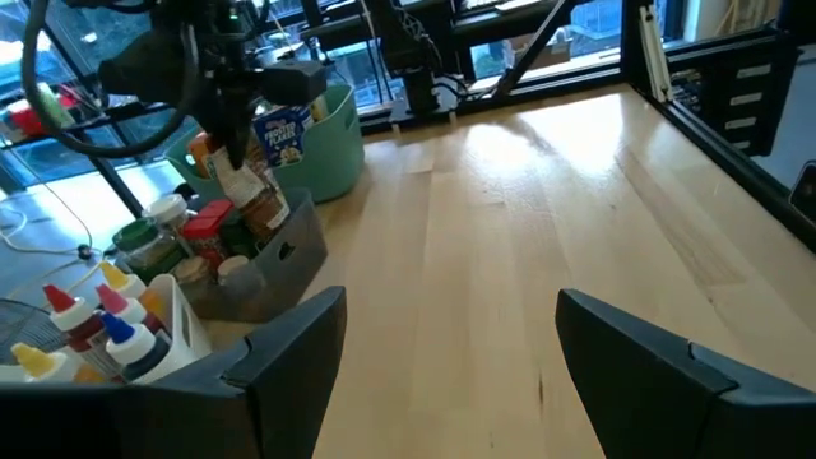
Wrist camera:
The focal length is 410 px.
Which side, left or right, should the arm veer to avoid clipping the small bottle located at (125, 307)?

right

For someone facing the lens head-on, which arm, left or right, would have to reach across their body to touch the small bottle located at (125, 307)?

left

